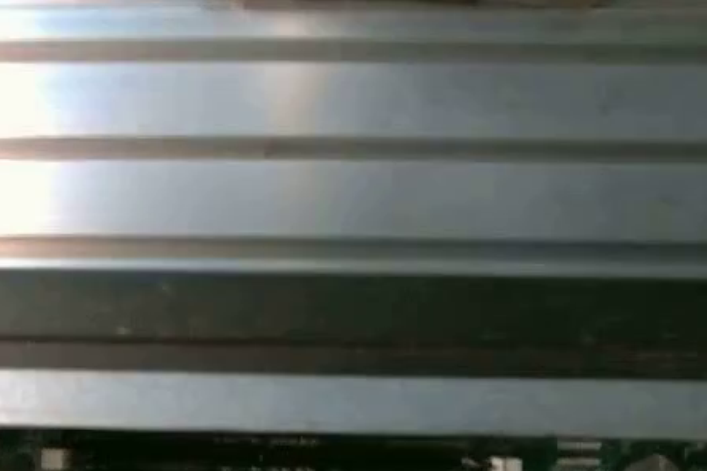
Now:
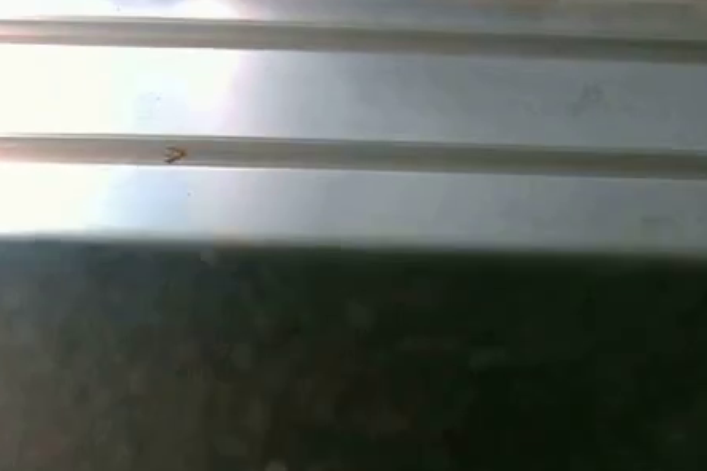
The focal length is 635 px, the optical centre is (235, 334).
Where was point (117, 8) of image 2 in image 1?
[221, 29]
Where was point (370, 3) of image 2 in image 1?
[431, 20]
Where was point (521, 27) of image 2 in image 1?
[558, 38]
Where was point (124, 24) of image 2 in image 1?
[229, 42]
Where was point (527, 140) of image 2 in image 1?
[560, 135]
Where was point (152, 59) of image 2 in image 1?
[252, 71]
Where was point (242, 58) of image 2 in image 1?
[324, 69]
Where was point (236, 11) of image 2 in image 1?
[321, 30]
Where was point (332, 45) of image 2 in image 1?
[399, 57]
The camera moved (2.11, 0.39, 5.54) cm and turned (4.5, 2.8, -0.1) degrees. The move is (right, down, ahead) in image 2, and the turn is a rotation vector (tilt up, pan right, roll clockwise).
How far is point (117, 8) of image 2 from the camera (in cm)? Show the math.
In image 1: (221, 29)
Lens distortion: small
Corrected for the turn = (221, 29) rotated by (-4.5, -2.8, 0.1) degrees = (191, 88)
Disparity in y = 88 − 8 = 80 px
Pixels from centre = 88 − 334 = -246 px
Depth = (focal length × move down − pixels from centre × move ahead) / disparity = (635 × 0.39 − (-246) × 5.54) / 80 = (247.65 − (-1362.84)) / 80 = 1610.49 / 80 = 20.1 cm
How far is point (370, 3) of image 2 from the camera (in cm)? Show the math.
In image 1: (431, 20)
Lens distortion: small
Corrected for the turn = (431, 20) rotated by (-4.5, -2.8, 0.1) degrees = (392, 84)
Disparity in y = 84 − 3 = 81 px
Pixels from centre = 84 − 334 = -250 px
Depth = (focal length × move down − pixels from centre × move ahead) / disparity = (635 × 0.39 − (-250) × 5.54) / 81 = (247.65 − (-1385)) / 81 = 1632.65 / 81 = 20.2 cm
